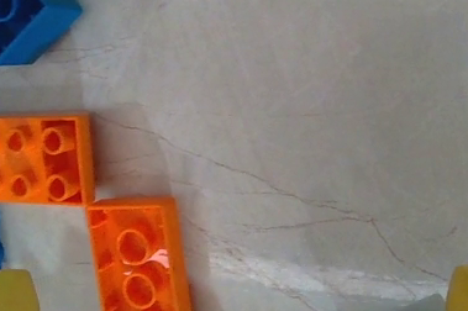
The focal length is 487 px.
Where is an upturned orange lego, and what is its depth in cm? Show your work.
Pixel: (142, 288)
Endpoints: (100, 298), (189, 283)
Size in the image = sqrt((189 - 100)^2 + (298 - 283)^2) = 90 px
Actual size: about 3.4 cm
Depth = focal length * actual size / size in the image = 487 * 3.4 / 90 = 18.4 cm
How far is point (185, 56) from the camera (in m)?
0.168
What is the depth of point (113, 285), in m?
0.177
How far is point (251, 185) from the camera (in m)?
0.165
